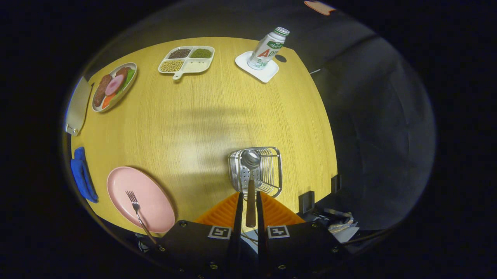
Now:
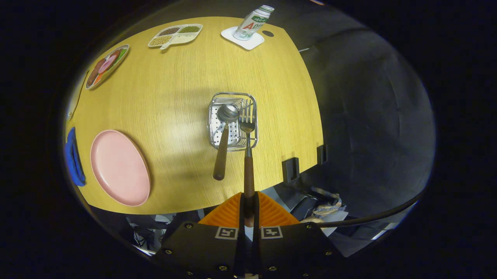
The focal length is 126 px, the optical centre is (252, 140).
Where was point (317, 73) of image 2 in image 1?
[329, 98]
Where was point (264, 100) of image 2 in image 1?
[283, 141]
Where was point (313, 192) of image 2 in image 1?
[325, 213]
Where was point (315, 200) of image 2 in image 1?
[327, 220]
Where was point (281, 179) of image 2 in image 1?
[297, 211]
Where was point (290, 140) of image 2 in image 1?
[307, 176]
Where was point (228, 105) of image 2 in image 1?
[250, 151]
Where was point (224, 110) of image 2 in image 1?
[246, 156]
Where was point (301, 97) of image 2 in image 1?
[317, 130]
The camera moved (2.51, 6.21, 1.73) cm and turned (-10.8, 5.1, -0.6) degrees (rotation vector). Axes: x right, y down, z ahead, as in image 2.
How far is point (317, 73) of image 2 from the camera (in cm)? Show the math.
Same point in image 1: (329, 98)
Lens distortion: too large to triangulate
Depth ≈ 55.9 cm
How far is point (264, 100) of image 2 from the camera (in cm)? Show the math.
Same point in image 1: (283, 141)
Lens distortion: too large to triangulate
Depth ≈ 33.4 cm
